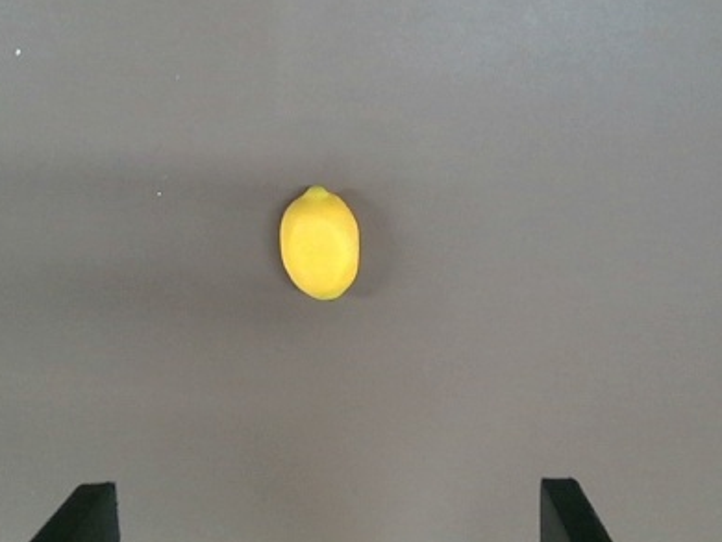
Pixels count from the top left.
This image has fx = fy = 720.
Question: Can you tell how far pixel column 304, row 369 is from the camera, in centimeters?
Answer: About 63 cm from the camera.

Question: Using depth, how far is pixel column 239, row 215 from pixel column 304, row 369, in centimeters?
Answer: About 15 cm.

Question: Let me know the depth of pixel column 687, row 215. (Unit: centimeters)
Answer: About 58 cm.

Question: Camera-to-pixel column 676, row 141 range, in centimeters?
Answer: That's 56 cm.

